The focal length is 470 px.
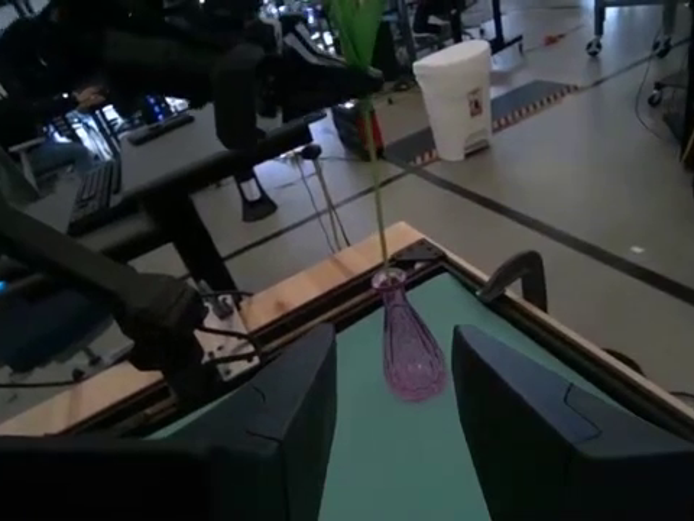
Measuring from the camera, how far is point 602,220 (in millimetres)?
2095

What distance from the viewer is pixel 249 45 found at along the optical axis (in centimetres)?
33.3

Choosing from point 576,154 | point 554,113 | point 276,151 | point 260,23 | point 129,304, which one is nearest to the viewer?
point 260,23

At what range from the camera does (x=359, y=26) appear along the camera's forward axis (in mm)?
337

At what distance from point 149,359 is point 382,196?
7.917ft

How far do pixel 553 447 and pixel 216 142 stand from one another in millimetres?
1077

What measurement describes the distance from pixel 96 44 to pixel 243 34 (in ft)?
0.355

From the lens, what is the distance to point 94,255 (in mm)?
524

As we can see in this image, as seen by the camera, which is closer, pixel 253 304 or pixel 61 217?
pixel 253 304

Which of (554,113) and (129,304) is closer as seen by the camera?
(129,304)

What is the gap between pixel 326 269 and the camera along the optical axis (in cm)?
76.1

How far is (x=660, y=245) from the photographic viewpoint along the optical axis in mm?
1866

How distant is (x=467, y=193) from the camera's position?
2.604 meters

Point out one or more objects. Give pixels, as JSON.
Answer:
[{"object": "purple glass vase", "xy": [408, 348]}]

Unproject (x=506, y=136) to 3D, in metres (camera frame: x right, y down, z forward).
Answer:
(1.045, -0.809, 3.065)

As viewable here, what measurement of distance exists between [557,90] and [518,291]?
11.294 ft

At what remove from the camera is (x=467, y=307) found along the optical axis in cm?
59.2

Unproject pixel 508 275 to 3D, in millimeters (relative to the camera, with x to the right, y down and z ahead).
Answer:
(200, 19, 581)
